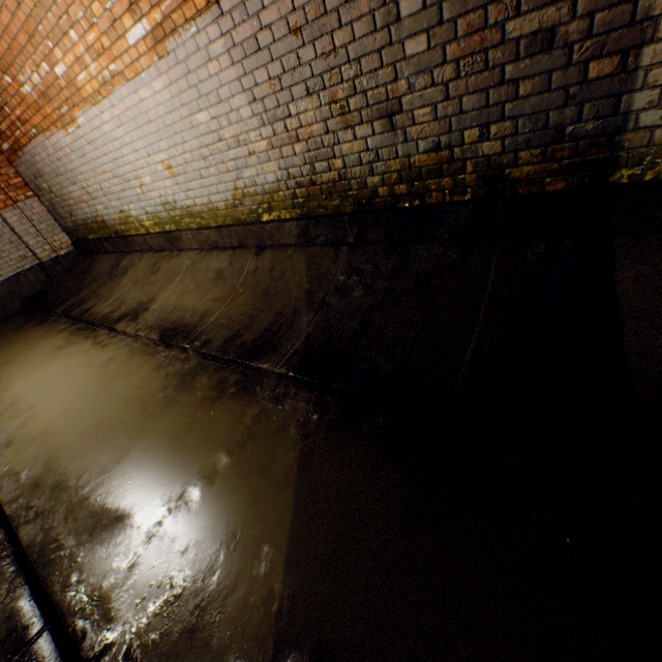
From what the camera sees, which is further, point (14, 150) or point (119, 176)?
point (14, 150)

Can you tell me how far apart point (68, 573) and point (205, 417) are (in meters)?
1.07

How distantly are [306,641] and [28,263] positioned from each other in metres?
8.71

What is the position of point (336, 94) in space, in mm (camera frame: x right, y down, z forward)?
(41, -1724, 2414)

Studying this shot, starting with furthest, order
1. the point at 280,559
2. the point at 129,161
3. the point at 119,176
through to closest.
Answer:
the point at 119,176
the point at 129,161
the point at 280,559

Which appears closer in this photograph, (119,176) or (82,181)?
(119,176)

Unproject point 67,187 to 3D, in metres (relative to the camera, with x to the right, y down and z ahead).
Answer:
(-4.50, -2.45, 5.66)

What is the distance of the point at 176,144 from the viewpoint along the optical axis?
3.61 m

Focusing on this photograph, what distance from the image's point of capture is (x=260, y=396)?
248 centimetres

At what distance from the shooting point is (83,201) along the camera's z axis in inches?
224

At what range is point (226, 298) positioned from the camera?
3596mm

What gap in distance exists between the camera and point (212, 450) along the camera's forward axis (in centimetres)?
219

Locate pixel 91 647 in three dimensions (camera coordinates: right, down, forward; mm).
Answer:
(-1074, 1417, 1484)

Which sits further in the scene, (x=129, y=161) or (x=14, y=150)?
(x=14, y=150)

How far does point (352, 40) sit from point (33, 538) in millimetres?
3747

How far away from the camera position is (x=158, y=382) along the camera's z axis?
3.05m

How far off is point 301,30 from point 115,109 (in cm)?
273

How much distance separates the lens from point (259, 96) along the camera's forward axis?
274cm

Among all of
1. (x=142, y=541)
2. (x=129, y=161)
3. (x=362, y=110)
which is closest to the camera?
(x=142, y=541)

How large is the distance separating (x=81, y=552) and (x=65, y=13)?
15.2 feet

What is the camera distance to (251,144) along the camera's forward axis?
309cm

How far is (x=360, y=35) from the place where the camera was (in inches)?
83.0

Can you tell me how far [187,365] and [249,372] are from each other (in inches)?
30.6
